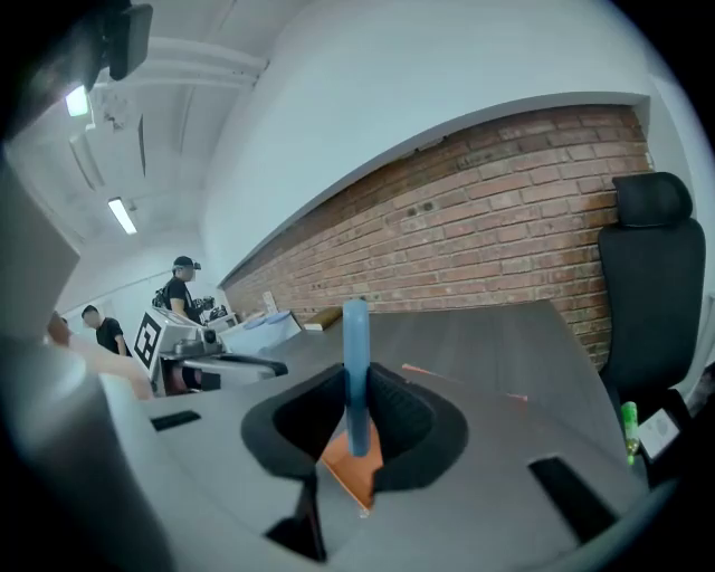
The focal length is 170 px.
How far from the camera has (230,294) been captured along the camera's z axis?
9.338ft

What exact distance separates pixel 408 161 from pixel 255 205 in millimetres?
1096

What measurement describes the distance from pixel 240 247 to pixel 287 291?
27.52 inches

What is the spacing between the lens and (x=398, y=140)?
0.456 meters

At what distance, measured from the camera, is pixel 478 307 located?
1.898ft

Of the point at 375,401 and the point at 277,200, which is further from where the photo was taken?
the point at 277,200

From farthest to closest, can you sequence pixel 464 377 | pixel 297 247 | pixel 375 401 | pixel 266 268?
pixel 266 268
pixel 297 247
pixel 464 377
pixel 375 401

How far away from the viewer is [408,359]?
0.466 m

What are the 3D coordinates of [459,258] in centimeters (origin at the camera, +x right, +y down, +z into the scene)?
(39.4, -9.3, 58.7)

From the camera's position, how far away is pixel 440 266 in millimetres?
638

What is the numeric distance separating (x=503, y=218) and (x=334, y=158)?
0.693 m

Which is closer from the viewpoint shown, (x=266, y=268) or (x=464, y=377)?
(x=464, y=377)

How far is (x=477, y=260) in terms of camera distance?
21.59 inches

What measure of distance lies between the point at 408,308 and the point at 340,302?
1.456 ft

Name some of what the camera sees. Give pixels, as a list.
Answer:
- orange box [355,464]
- black office chair [650,292]

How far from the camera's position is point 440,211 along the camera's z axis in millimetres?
576

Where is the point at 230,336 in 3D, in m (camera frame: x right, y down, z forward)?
(-1.012, 0.432, 1.119)

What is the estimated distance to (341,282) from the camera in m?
0.990
